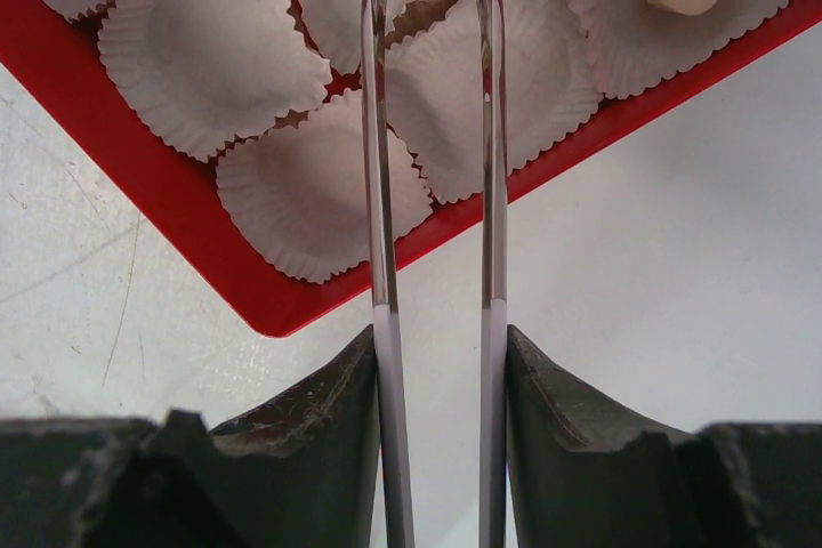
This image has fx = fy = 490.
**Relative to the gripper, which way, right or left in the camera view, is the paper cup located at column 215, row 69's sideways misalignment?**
Left.

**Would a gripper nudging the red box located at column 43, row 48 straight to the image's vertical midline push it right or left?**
Right.

